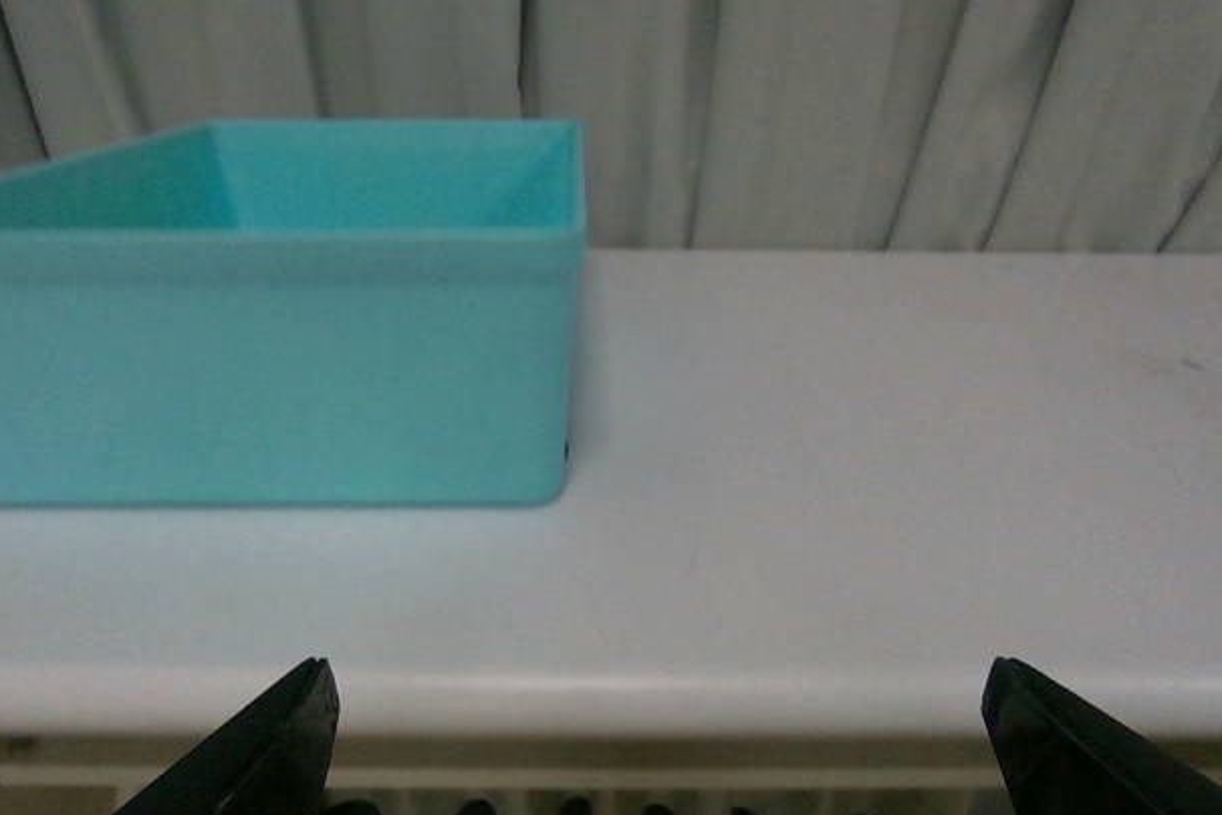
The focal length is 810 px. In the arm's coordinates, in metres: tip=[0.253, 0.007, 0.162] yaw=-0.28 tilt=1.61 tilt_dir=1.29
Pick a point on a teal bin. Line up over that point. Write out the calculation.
Teal bin: pixel (341, 354)
Going straight down, the gripper lands: below the image
Gap right in the image ≈ -0.091 m
Gap up in the image ≈ 0.197 m
Image right, in the arm's axes = (cos(yaw), sin(yaw)) = (cos(-0.28), sin(-0.28)) = (0.961, -0.276)
Image up, in the arm's axes = (-sin(yaw), cos(yaw)) = (0.276, 0.961)
Move = gap right × image right + gap up × image up = -0.091 × (0.961, -0.276) + 0.197 × (0.276, 0.961) = (-0.033, 0.214) m
Target = tip + move = (0.253, 0.007) + (-0.033, 0.214) = (0.220, 0.221) m
Distance to move = √((-0.033)² + 0.214²) = 0.217 m
Lined up before moving (within 0.02 m)? 0.217 ≥ 0.02, so no
